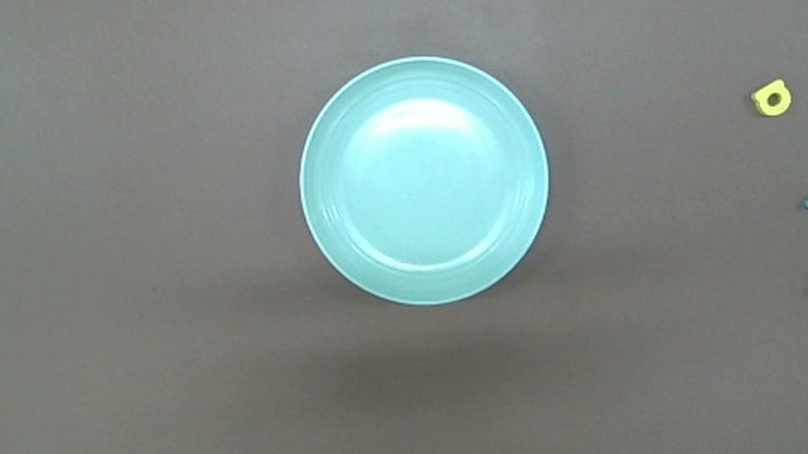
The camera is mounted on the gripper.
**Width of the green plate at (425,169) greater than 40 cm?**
No.

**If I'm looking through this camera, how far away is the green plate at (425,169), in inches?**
21.6 in.

